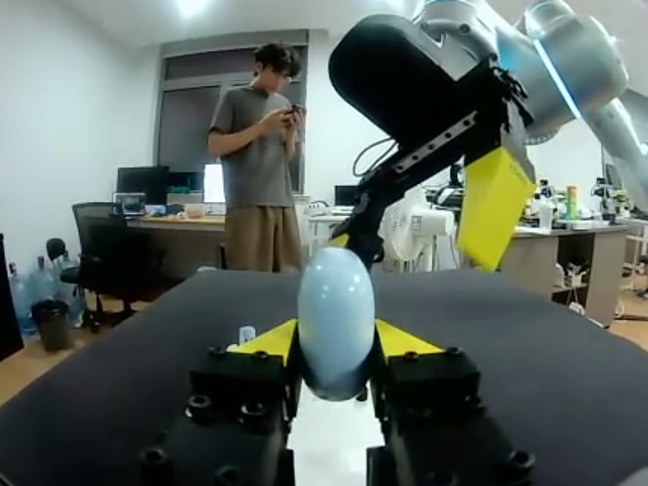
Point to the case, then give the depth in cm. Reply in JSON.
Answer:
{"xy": [337, 322], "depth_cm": 10.0}

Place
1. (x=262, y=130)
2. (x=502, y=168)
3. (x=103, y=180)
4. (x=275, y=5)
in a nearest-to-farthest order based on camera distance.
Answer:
(x=502, y=168)
(x=262, y=130)
(x=275, y=5)
(x=103, y=180)

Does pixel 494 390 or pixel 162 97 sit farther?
pixel 162 97

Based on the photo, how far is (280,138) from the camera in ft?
4.51

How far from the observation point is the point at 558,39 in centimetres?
19.8

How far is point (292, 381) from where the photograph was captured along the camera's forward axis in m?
0.09

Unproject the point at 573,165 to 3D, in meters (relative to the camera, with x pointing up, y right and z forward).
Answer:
(0.755, 2.723, 2.609)

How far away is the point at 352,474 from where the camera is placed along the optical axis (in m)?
0.16

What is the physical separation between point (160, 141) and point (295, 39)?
1691 mm

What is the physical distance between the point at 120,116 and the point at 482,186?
3.32 m

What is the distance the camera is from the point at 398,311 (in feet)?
1.55

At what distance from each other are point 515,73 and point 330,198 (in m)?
2.54

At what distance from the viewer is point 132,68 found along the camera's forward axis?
2464mm

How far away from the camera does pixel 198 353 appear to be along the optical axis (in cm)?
33.1

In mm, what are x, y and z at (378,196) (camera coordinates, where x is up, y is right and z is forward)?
(31, 37, 212)

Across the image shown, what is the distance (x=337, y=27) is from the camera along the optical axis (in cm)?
243.3

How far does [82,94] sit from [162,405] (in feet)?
9.22

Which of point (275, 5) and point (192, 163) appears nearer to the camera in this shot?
point (275, 5)
